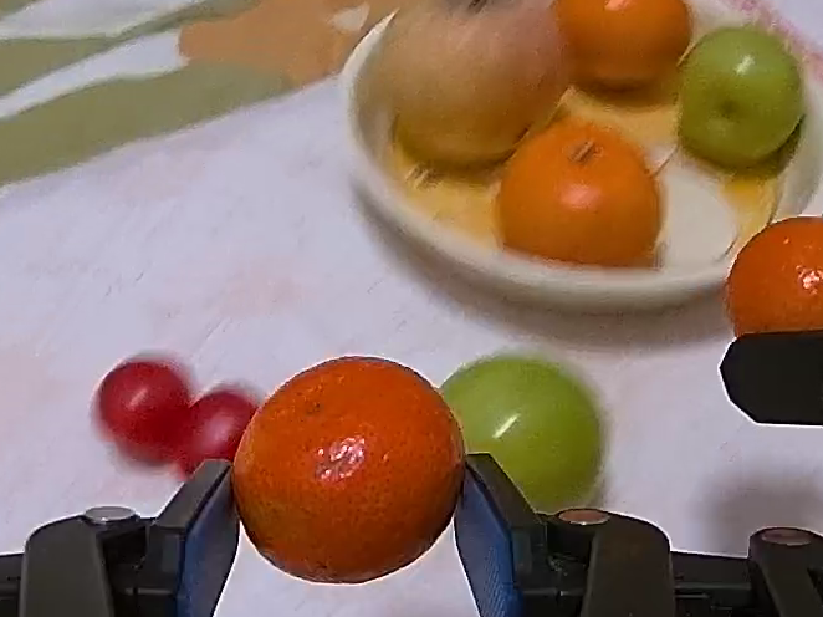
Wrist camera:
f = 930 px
The width of the tangerine located at (347, 464) is 3.5 centimetres.
Measured in 3D, the distance from the small green apple located at (740, 77) to the tangerine located at (347, 464) is 26.2 centimetres.
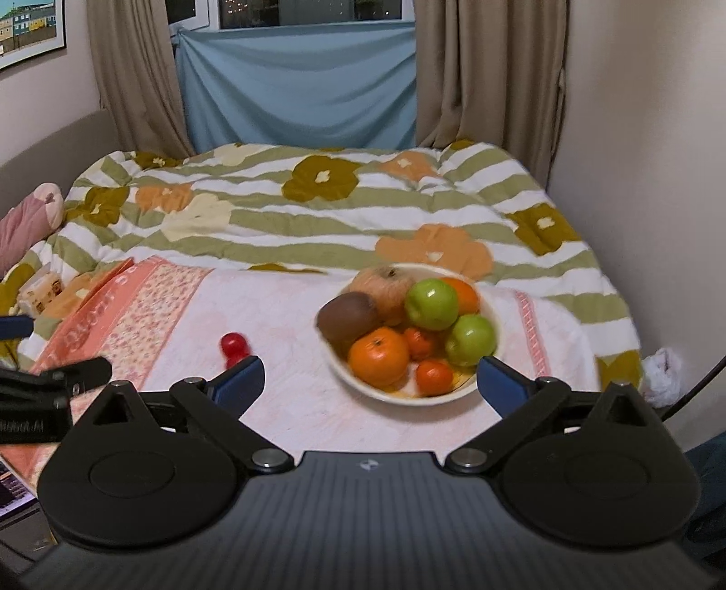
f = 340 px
The width of the kiwi located at (349, 316) is 6.0 centimetres.
Measured in 3D, the distance from the kiwi located at (349, 316) to the flowered quilt located at (462, 208) is 66.9 centimetres.
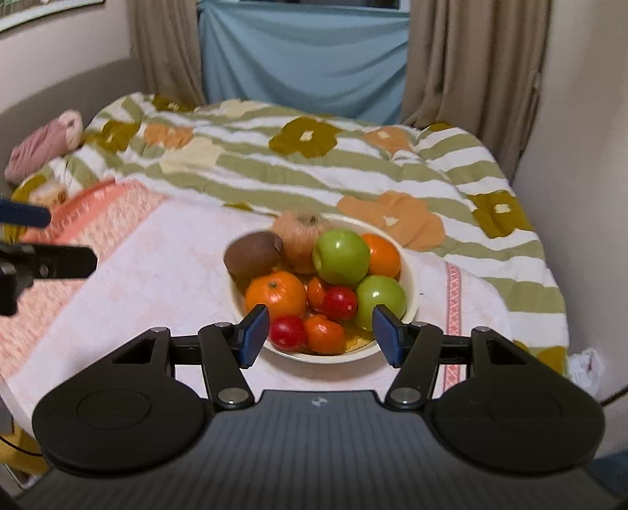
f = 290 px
The width of the green apple located at (341, 255) is 5.2 centimetres.
